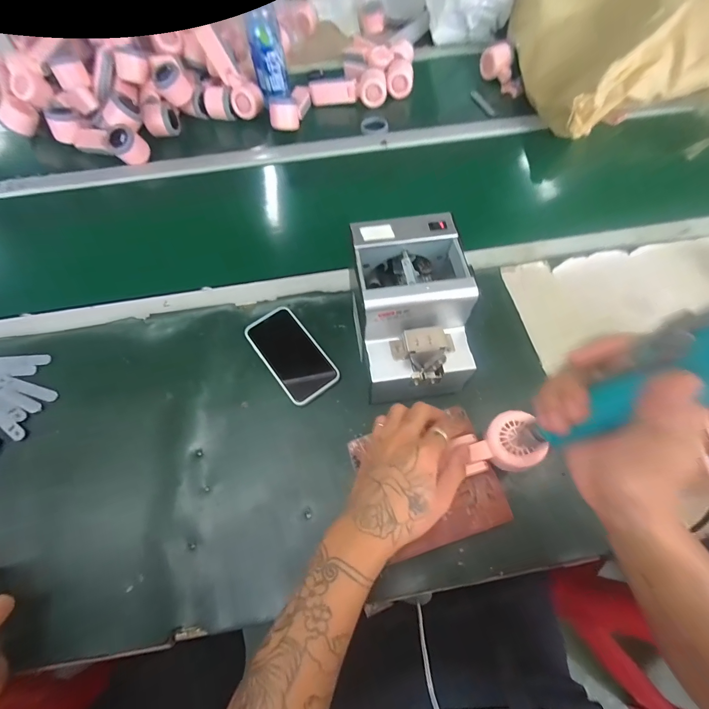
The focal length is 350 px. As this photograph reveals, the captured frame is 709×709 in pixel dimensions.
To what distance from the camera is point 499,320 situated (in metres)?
0.528

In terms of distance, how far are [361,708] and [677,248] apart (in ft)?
2.708

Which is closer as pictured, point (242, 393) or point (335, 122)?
point (242, 393)

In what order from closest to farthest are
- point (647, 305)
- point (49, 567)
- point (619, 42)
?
1. point (49, 567)
2. point (647, 305)
3. point (619, 42)

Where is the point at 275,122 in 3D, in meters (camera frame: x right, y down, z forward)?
(-0.165, -0.489, 0.734)

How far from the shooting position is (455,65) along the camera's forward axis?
0.947 m

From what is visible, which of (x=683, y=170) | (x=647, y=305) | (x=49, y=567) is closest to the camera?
(x=49, y=567)

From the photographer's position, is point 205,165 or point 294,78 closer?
point 205,165

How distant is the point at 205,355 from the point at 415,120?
1.029 meters

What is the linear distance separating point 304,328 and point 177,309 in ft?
0.678

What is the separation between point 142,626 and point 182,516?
104mm

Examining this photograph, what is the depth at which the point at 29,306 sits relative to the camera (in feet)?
3.552

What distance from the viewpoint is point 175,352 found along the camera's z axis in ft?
1.624

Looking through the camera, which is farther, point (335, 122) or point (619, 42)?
point (335, 122)

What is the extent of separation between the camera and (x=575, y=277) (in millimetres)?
554

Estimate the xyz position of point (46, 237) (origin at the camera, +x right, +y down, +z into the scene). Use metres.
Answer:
(-0.976, -0.371, 1.104)

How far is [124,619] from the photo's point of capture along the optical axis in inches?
14.43

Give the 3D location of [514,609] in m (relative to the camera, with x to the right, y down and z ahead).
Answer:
(0.202, 0.322, 0.441)

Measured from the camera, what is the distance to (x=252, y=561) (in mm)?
389

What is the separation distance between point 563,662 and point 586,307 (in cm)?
50.0

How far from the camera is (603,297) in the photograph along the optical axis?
0.557 metres

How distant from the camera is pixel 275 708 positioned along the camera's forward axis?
259 millimetres

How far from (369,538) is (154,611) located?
25.6 cm
